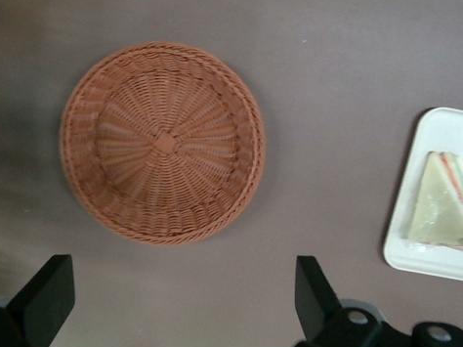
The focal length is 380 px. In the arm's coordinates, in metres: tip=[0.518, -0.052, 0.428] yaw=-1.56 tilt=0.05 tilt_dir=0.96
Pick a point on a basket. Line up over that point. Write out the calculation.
Basket: pixel (162, 142)
Going straight down, the gripper lands at: (216, 136)
Offset right in the image ≈ -0.082 m
Offset up in the image ≈ -0.009 m
Image right, in the arm's axes = (cos(yaw), sin(yaw)) = (cos(-1.56), sin(-1.56)) = (0.011, -1.000)
Image up, in the arm's axes = (-sin(yaw), cos(yaw)) = (1.000, 0.011)
Move = offset right × image right + offset up × image up = -0.082 × (0.011, -1.000) + (-0.009) × (1.000, 0.011) = (-0.010, 0.082) m
Goal = tip + move = (0.518, -0.052) + (-0.010, 0.082) = (0.508, 0.030) m
Distance to move = √((-0.010)² + 0.082²) = 0.083 m
Lined up before the move (within 0.02 m)? 0.083 ≥ 0.02, so no
